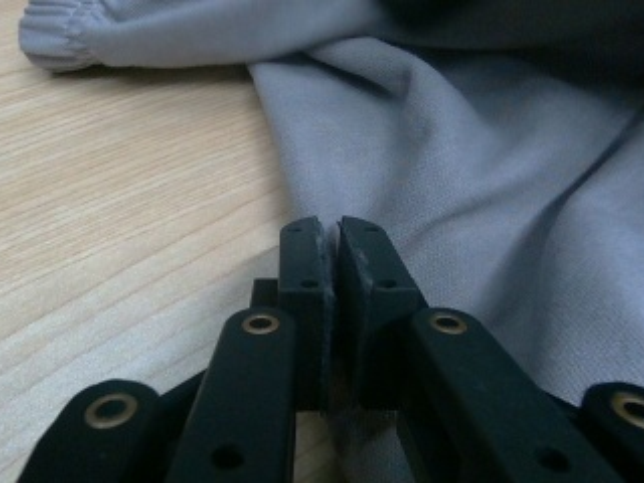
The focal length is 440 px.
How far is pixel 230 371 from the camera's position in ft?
0.20

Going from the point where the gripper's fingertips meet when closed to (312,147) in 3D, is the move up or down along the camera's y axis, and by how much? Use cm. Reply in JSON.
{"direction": "up", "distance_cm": 3.2}

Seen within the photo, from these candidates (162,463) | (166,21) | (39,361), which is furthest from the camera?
(166,21)

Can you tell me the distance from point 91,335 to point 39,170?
5.9 centimetres

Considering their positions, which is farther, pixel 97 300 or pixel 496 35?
pixel 496 35

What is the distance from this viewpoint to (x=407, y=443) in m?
0.07

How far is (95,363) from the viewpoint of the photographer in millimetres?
99

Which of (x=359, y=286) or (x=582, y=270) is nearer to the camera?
(x=359, y=286)

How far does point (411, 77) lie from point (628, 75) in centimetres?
7.7

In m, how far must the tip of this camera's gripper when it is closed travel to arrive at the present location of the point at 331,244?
0.01

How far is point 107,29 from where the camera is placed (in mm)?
125

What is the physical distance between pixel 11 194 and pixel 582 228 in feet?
0.51

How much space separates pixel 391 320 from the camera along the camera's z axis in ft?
0.25

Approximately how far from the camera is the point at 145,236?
0.387ft

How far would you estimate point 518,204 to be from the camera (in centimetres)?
11.9

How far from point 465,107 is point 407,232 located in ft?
0.18

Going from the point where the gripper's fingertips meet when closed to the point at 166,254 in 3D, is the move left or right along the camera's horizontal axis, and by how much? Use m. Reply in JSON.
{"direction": "left", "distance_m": 0.044}

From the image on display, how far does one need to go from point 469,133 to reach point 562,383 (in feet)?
0.23

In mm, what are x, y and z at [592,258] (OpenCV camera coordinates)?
(61, 4, 104)

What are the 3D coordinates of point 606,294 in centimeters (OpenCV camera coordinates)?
(6.1, 1.2, 9.9)

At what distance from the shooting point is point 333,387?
0.09 m

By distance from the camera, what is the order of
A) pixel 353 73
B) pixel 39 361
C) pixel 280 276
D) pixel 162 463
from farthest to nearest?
pixel 353 73
pixel 39 361
pixel 280 276
pixel 162 463

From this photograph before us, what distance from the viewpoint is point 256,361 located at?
0.202 feet

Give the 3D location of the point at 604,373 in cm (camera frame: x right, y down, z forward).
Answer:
(5.6, 2.6, 9.2)

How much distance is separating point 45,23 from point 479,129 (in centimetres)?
13.9

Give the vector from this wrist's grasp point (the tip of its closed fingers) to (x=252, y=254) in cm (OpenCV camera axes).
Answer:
(-2.0, -0.3, 0.5)

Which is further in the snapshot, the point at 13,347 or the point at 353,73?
the point at 353,73
